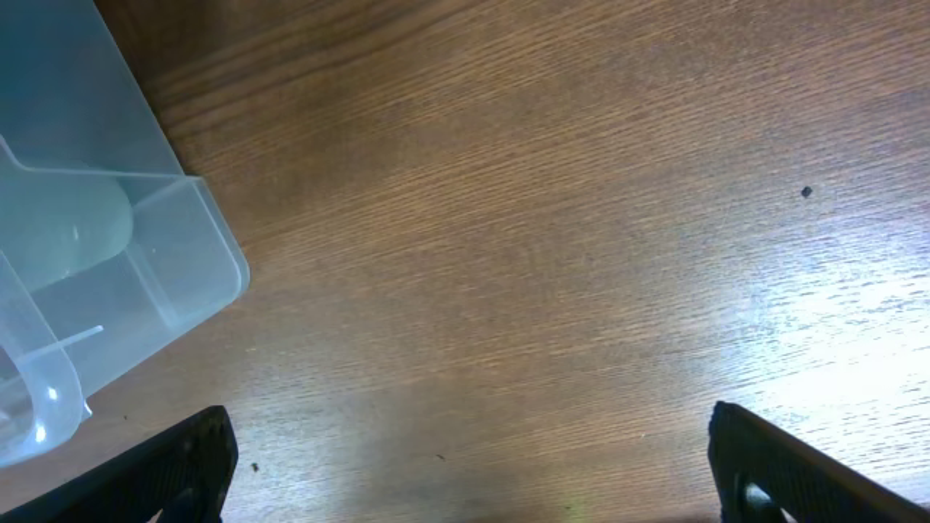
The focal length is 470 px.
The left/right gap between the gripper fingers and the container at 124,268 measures 217 millimeters to the left.
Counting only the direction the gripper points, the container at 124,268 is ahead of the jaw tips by 197 millimeters.
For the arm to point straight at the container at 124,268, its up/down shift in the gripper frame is 58 millimeters down.
